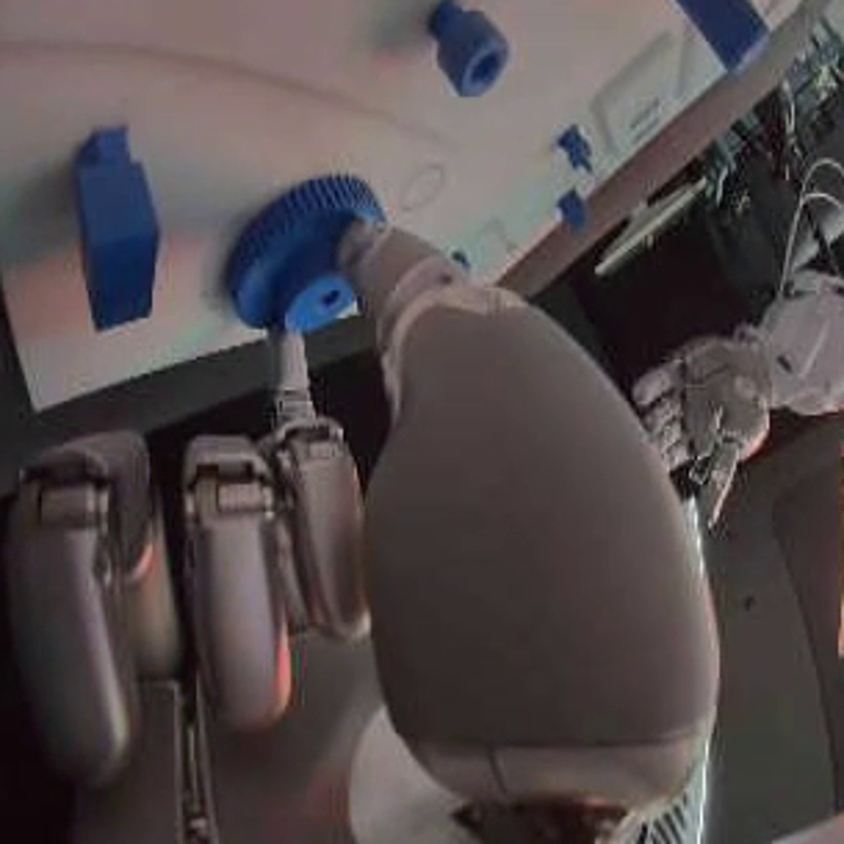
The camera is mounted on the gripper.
Operator: Placing cropped thumbnails of the gear at (300, 253) and the blue block at (117, 228) side by side in their original left-to-right order, which would be at the left end, the gear at (300, 253) or the blue block at (117, 228)?
Robot: the blue block
Operator: Cropping in from just one edge, from which edge, bottom or top, would the short peg at (463, 45) survive longer than the blue block at (117, 228)?
Robot: bottom
Operator: To grab the gear at (300, 253) from the side while staying clear of the short peg at (463, 45), approach from its left or right side, camera's view?
Robot: left
Operator: In the camera's image, would moving the short peg at (463, 45) straight to the right head it toward the blue block at (117, 228)?
Robot: no
